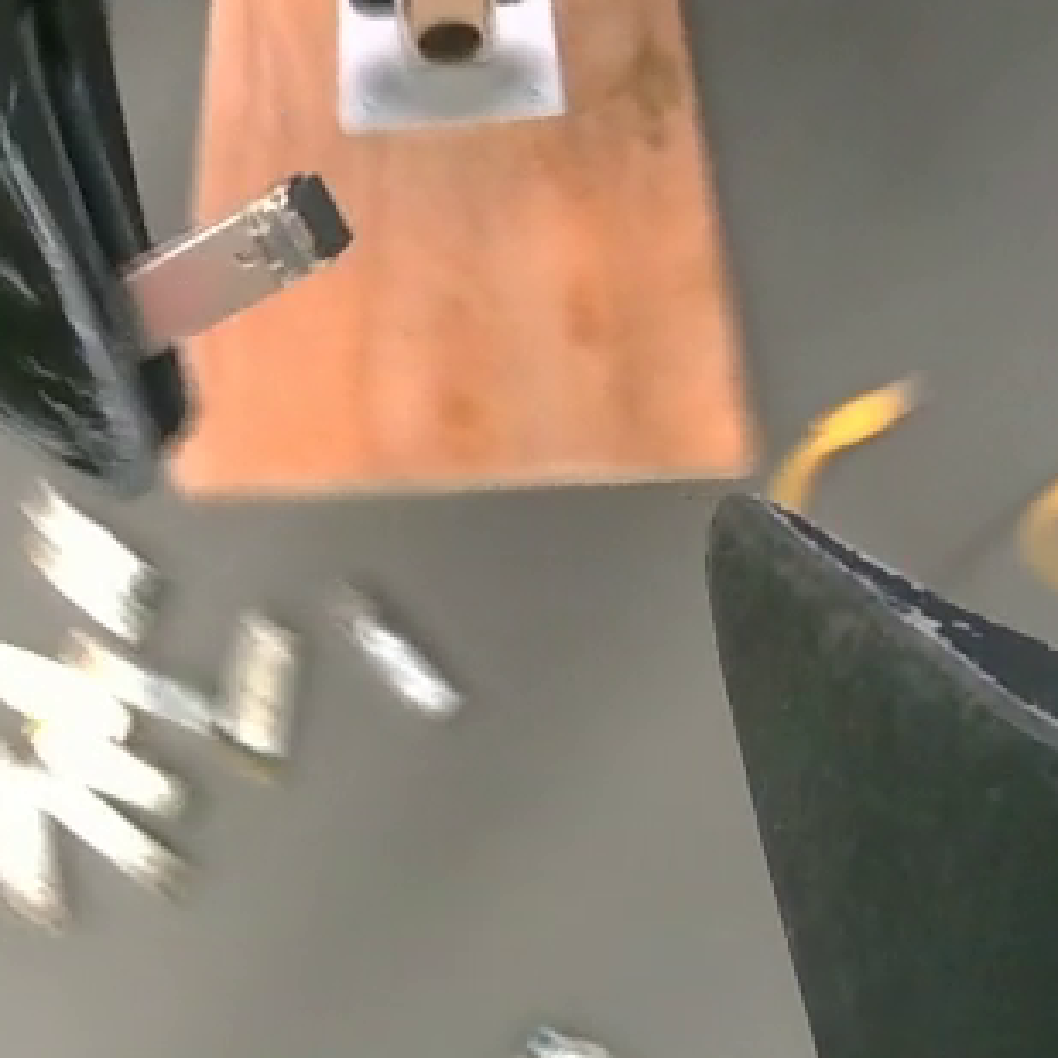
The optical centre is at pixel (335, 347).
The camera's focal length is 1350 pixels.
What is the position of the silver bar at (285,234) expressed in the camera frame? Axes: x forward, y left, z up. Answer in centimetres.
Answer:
(20.3, 0.7, 1.7)
